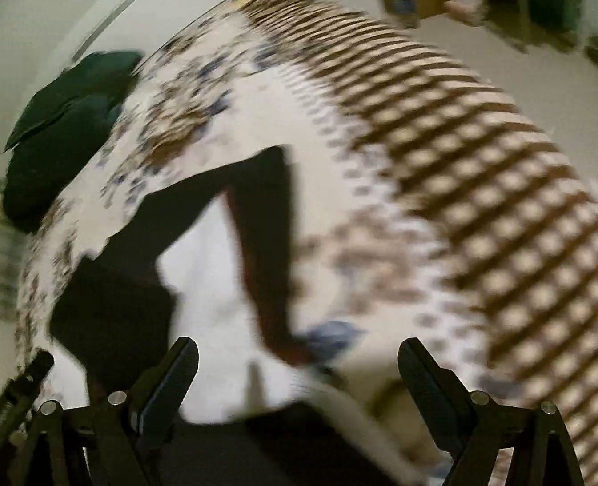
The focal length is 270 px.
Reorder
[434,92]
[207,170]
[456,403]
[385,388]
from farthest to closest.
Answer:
[207,170], [434,92], [385,388], [456,403]

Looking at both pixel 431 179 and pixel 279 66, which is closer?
pixel 431 179

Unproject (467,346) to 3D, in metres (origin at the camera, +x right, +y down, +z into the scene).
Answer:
(0.123, 0.073, 0.162)

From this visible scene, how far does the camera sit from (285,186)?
276mm

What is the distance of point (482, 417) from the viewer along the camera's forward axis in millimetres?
56

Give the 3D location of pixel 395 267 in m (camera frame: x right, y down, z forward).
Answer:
(0.075, 0.019, 0.205)

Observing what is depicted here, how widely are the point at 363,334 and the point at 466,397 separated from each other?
131 millimetres

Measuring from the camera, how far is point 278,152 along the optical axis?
0.298m

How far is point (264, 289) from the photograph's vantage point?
24.2 centimetres

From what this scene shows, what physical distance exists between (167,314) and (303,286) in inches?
6.23

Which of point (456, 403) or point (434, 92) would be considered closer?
point (456, 403)

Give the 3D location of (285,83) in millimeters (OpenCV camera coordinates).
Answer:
(-19, -231, 350)

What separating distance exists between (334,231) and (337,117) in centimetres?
14.1

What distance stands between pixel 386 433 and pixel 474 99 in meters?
0.330

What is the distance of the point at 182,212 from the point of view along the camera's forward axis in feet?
1.084

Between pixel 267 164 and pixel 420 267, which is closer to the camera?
pixel 420 267

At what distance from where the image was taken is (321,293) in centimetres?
22.2

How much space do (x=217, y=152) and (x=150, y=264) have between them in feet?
0.568

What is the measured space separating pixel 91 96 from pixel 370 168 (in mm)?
922

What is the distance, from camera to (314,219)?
0.249 m

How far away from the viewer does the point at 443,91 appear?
0.793 feet

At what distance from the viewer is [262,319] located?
0.231m

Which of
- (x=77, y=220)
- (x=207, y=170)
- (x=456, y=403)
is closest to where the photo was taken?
(x=456, y=403)
